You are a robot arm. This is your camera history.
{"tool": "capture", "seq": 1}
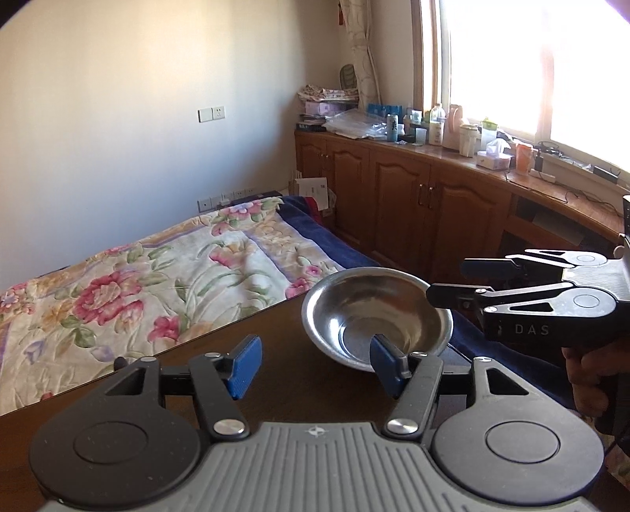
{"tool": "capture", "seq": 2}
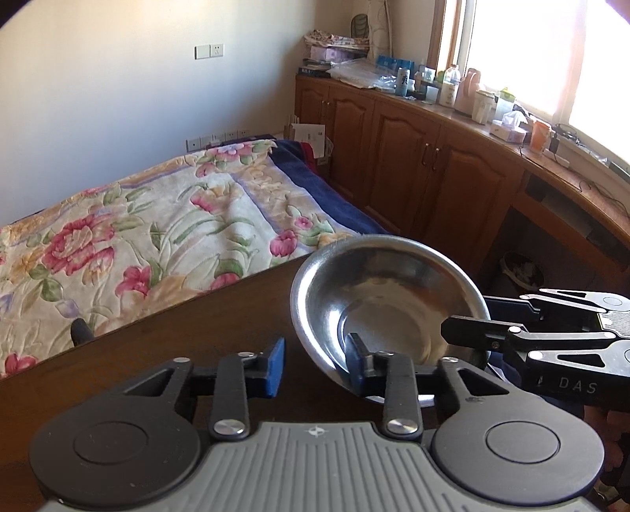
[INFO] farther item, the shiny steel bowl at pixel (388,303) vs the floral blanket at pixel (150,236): The floral blanket
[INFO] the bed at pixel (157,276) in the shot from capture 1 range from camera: 847 mm
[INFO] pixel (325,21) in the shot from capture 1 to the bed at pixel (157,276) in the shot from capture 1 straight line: 2074 mm
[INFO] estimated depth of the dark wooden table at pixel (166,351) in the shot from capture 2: 176 mm
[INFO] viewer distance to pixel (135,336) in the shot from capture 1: 625 mm
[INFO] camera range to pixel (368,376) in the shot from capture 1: 239 mm
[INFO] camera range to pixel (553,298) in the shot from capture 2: 158 mm
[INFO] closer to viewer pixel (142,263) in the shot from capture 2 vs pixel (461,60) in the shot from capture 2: Pixel (142,263) in the shot from capture 2
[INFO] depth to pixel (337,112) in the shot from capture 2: 1471 mm
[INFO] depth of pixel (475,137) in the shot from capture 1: 1090 mm
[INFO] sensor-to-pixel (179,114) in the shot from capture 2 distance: 1413 mm
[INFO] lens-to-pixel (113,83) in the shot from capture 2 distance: 1043 mm
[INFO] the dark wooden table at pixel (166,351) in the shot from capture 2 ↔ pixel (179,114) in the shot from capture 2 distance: 1746 mm
